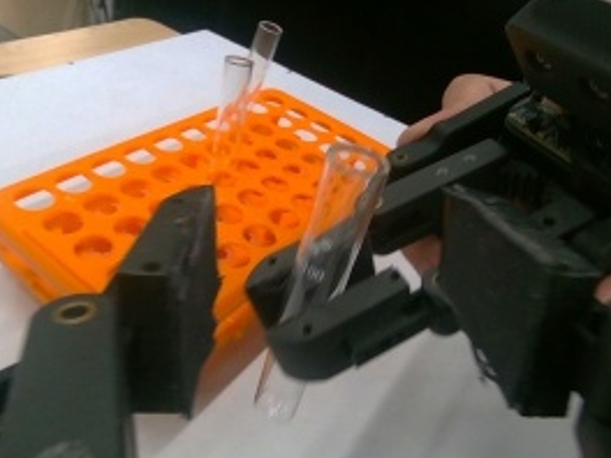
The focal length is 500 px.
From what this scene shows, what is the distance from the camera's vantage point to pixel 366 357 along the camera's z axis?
0.431 feet

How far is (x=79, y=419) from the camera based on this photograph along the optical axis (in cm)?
5.2

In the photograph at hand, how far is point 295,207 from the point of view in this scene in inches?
11.19

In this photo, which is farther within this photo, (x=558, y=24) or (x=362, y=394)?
(x=362, y=394)

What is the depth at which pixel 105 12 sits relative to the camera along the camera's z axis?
5.662 feet

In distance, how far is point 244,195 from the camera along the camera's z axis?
0.285 m

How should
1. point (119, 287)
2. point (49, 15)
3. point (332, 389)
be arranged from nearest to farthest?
point (119, 287), point (332, 389), point (49, 15)

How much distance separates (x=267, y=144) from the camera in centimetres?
33.0

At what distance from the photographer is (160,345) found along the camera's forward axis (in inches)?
2.98

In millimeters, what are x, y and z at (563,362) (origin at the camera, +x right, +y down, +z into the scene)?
(39, 20, 78)

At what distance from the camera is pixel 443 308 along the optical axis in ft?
0.432

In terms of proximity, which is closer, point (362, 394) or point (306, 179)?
point (362, 394)

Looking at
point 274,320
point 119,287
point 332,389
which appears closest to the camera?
point 119,287

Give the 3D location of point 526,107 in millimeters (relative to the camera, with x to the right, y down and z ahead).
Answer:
(67, -37, 156)

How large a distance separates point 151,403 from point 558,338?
6.3 cm

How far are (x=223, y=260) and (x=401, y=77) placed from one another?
0.981 meters

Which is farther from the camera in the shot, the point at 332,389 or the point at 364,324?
the point at 332,389

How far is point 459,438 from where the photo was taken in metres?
0.256

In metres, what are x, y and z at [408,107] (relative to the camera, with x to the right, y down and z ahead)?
(0.230, -0.274, 1.139)

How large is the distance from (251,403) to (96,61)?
37.4cm

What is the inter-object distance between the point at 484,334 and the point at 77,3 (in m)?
1.913

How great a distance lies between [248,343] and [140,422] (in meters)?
0.068

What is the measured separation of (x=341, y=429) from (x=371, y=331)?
13.1cm
